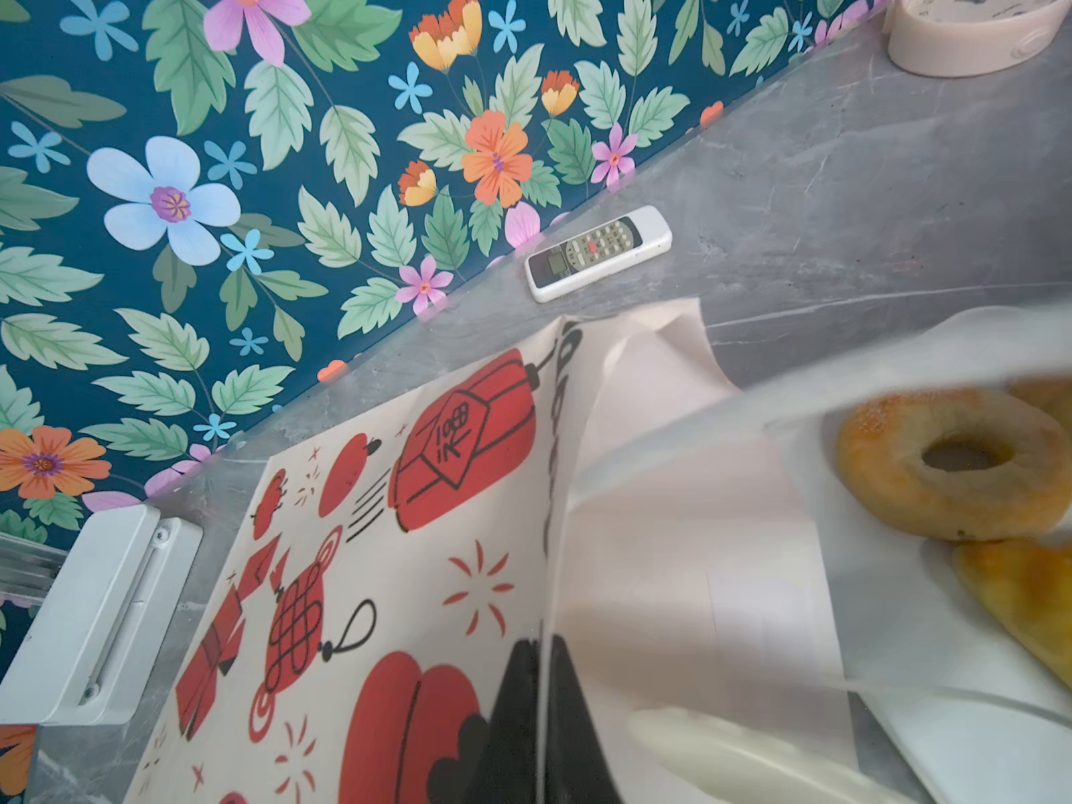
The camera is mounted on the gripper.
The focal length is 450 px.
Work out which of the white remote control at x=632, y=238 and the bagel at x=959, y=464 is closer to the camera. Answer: bagel
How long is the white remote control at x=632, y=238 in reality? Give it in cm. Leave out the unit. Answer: 13.2
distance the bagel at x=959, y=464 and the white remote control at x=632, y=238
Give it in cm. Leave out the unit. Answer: 27.5
